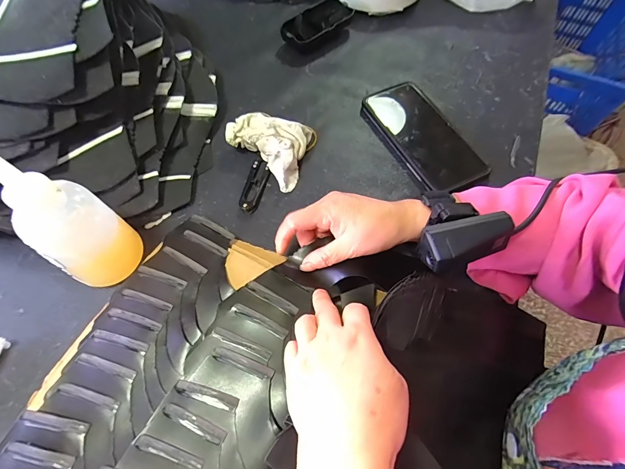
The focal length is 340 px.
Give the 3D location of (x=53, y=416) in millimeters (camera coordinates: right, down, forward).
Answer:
(-192, 135, 250)

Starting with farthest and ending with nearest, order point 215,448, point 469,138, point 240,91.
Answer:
point 240,91 → point 469,138 → point 215,448

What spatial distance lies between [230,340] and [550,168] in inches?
48.95

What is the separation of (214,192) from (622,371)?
360mm

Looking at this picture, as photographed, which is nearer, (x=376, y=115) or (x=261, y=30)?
(x=376, y=115)

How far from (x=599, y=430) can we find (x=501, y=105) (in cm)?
36.9

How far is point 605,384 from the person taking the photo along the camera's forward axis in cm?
19.8

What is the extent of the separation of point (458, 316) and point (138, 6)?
512 millimetres

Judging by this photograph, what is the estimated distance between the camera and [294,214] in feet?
0.971

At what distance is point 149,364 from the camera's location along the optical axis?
26.7cm

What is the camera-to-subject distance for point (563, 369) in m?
0.233

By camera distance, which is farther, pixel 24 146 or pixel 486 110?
pixel 486 110

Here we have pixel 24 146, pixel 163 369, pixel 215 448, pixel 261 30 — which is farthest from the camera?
pixel 261 30

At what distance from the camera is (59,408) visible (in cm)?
25.3

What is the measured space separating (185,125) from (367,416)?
0.359 m

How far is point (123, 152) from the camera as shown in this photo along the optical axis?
33.6cm

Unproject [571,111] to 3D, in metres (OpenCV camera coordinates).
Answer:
(0.873, -0.414, 1.132)

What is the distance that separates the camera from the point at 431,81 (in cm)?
45.1

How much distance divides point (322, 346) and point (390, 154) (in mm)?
258

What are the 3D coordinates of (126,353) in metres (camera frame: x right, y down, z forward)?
(-0.149, 0.096, 0.271)

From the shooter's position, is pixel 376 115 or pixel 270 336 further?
pixel 376 115

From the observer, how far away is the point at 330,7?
19.86 inches

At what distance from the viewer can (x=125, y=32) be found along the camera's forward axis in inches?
14.57
